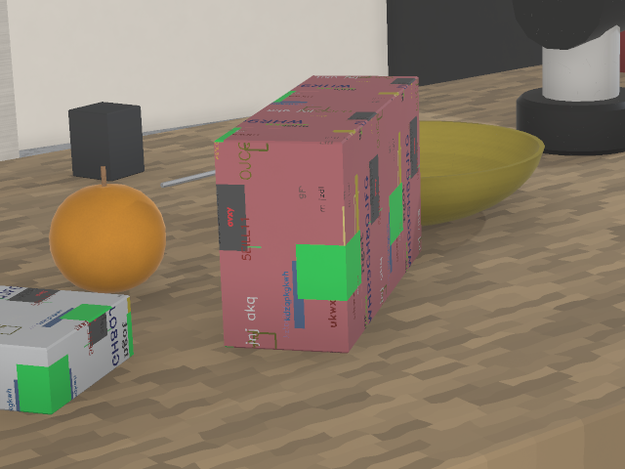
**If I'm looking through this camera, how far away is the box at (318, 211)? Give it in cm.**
73.1 cm.

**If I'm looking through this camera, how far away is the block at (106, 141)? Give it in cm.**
109.6 cm.

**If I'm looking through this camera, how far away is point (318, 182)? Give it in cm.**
72.8 cm.

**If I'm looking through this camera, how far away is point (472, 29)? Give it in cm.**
447.5 cm.

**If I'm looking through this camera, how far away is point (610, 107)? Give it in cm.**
112.0 cm.

